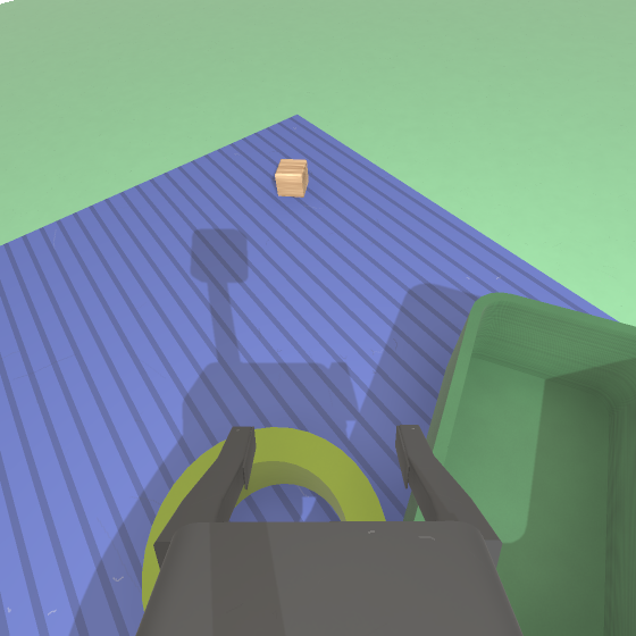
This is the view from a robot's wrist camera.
the bin located at [547, 458] camera distance - 9.3 inches
est. distance the block located at [292, 177] to the bin located at [547, 458] - 12.1 inches
greater camera distance (the block located at [292, 177], the spot at pixel [540, 215]) - The spot at pixel [540, 215]
true distance the spot at pixel [327, 318] to the spot at pixel [540, 215] - 51.5 inches
the spot at pixel [143, 341] z-depth - 12.1 inches
shallower of the spot at pixel [327, 318] and the spot at pixel [616, 182] - The spot at pixel [327, 318]
